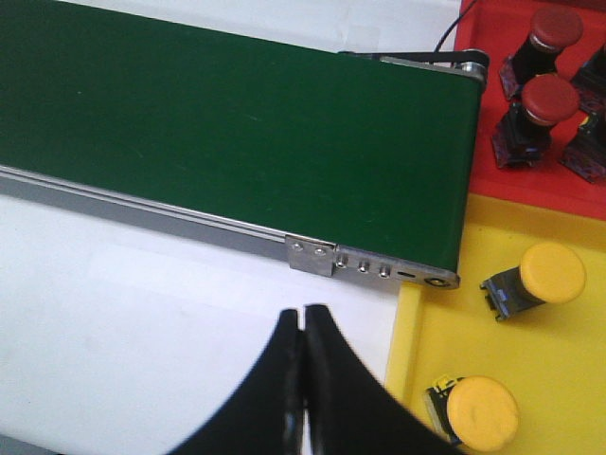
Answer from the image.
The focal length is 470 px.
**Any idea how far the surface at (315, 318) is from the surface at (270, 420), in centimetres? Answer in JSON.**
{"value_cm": 3.8}

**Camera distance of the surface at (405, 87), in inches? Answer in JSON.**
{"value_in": 13.5}

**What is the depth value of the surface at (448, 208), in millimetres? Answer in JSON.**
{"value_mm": 306}

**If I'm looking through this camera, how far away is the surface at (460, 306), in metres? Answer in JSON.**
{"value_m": 0.350}

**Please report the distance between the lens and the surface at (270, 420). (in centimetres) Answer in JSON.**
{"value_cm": 6.8}

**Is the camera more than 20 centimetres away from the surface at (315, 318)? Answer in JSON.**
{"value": false}

